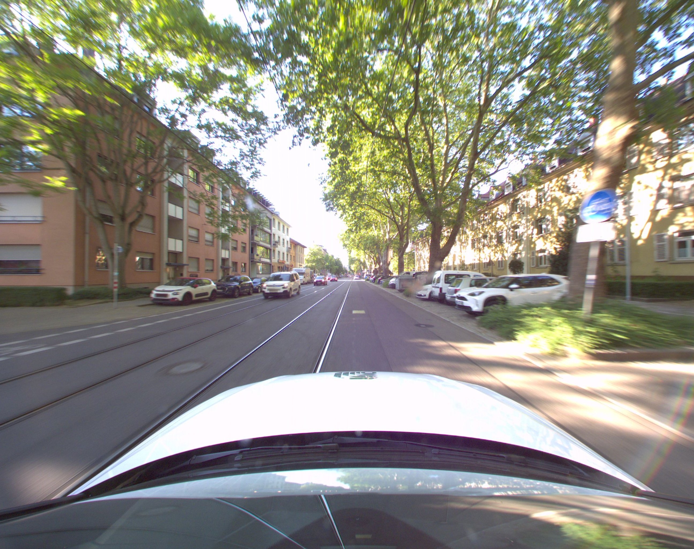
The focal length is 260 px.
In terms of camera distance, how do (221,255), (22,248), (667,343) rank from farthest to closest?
(221,255) > (22,248) > (667,343)

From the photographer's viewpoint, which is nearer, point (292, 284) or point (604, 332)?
point (604, 332)

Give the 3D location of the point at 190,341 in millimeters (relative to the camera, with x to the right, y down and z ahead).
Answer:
(-3706, 1557, 5960)

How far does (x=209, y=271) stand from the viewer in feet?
93.6

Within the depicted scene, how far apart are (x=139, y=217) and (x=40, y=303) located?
365 inches

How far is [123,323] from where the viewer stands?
8.64m

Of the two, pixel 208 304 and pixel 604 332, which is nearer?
pixel 604 332

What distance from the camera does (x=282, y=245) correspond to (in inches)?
2274

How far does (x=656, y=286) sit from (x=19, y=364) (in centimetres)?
2185

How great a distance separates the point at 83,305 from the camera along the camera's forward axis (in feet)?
40.6

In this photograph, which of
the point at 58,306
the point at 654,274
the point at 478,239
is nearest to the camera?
the point at 58,306

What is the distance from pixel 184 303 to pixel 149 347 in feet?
30.5

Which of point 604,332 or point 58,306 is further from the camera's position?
point 58,306

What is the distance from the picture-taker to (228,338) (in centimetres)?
623

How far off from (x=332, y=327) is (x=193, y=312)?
24.2 feet

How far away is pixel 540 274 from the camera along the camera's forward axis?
901 centimetres

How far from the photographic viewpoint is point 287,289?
1741cm

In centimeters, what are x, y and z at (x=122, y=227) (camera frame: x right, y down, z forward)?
(-1295, -253, 1464)

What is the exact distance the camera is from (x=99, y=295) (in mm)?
13783

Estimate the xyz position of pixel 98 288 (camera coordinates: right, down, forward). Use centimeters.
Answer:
(-1407, 85, 1442)

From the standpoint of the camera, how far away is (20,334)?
281 inches

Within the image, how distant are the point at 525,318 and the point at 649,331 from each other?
211 cm

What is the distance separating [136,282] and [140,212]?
563cm
